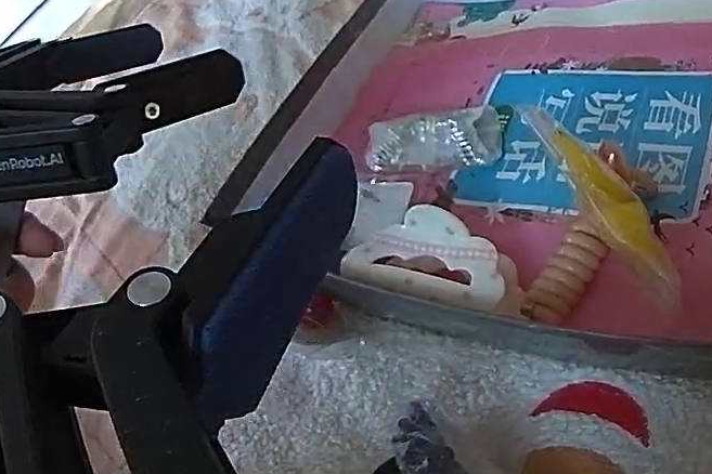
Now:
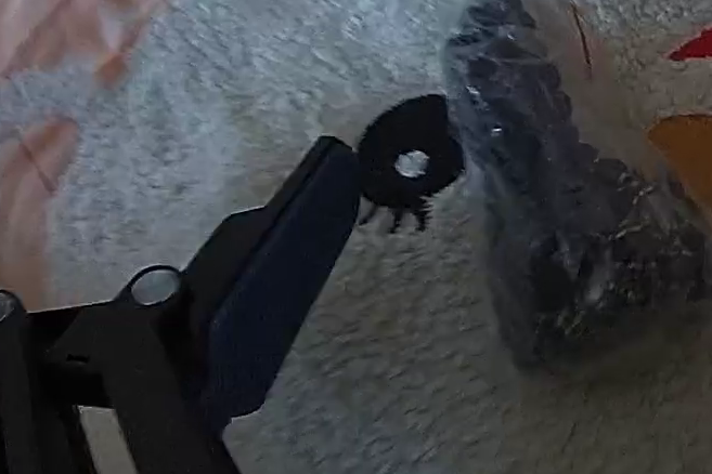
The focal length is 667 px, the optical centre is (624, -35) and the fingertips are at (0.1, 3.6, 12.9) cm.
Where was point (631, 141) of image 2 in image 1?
out of view
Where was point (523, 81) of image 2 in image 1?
[432, 457]
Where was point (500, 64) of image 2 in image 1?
[419, 450]
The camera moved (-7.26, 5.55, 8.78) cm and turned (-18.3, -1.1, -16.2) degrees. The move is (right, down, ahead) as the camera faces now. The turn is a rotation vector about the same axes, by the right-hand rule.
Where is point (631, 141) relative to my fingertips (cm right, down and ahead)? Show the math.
Same point in image 1: out of view, so can't triangulate
Estimated depth ≈ 11.1 cm
Right of the camera = (x - centre x) · depth / focal length = (631 - 624) · 11.1 / 667 = 0.1 cm
Down from the camera = (y - centre y) · depth / focal length = (141 - (-35)) · 11.1 / 667 = 2.9 cm
From the fingertips = (right, down, depth) - fingertips = (0.1, 2.9, 11.1) - (0.1, 3.6, 12.9) = (0.0, -0.7, -1.8) cm
Between the fingers? maybe
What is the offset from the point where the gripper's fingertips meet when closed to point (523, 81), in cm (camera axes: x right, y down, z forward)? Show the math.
Same point in image 1: (432, 457)
Lens distortion: too large to triangulate
Estimated depth ≈ 11.1 cm
Right of the camera = (x - centre x) · depth / focal length = (523 - 624) · 11.1 / 667 = -1.7 cm
Down from the camera = (y - centre y) · depth / focal length = (81 - (-35)) · 11.1 / 667 = 1.9 cm
From the fingertips = (right, down, depth) - fingertips = (-1.7, 1.9, 11.1) - (0.1, 3.6, 12.9) = (-1.8, -1.7, -1.8) cm
Between the fingers? no
